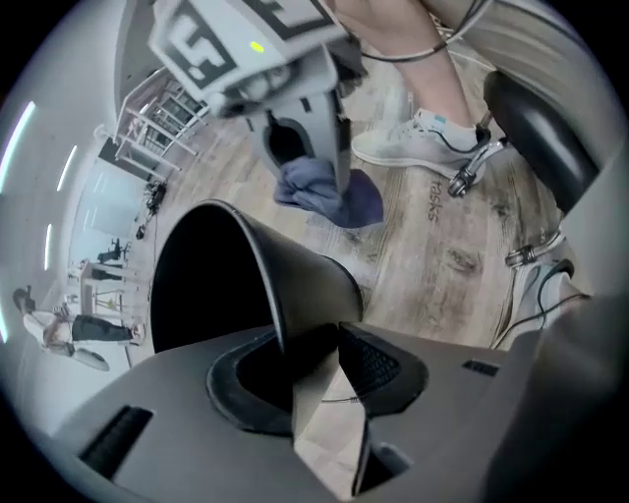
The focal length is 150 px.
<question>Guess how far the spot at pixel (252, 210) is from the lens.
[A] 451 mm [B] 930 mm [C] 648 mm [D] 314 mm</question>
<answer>[A]</answer>
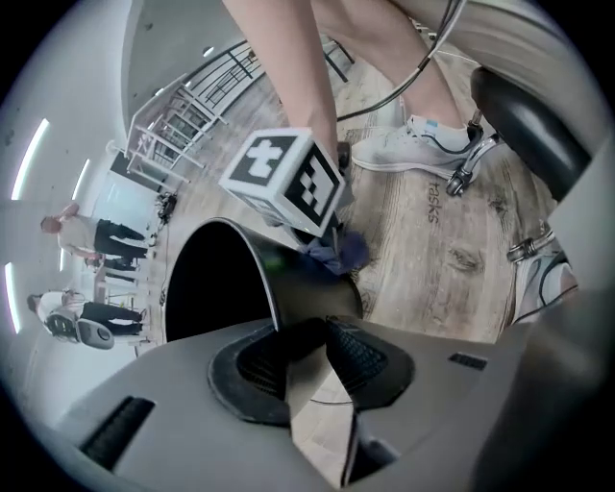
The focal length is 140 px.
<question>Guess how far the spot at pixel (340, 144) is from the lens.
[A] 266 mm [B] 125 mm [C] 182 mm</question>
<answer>[C]</answer>
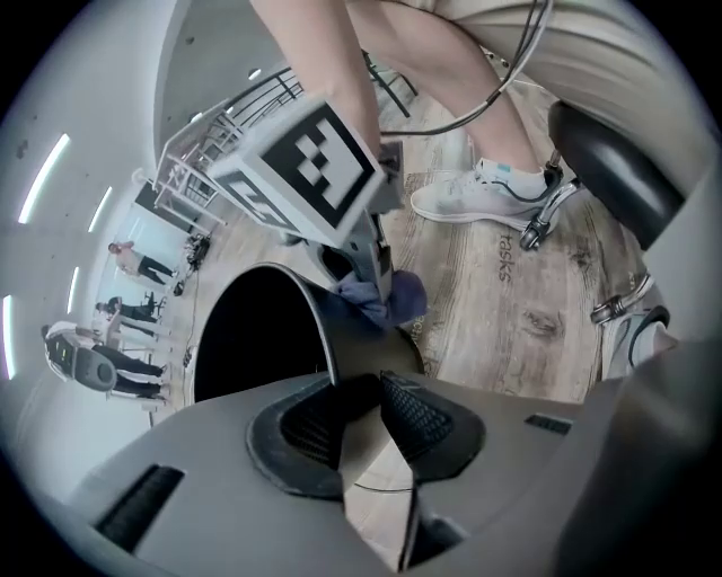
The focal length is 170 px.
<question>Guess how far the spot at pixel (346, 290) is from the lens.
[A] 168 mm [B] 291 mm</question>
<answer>[A]</answer>
